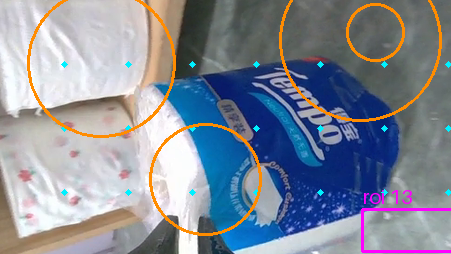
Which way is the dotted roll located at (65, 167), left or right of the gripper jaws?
Left.

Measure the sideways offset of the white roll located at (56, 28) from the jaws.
Just about 9.7 centimeters left.

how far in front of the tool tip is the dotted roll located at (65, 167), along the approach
Something like 11.8 centimeters.

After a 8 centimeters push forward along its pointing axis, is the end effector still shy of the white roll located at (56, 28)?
Yes.

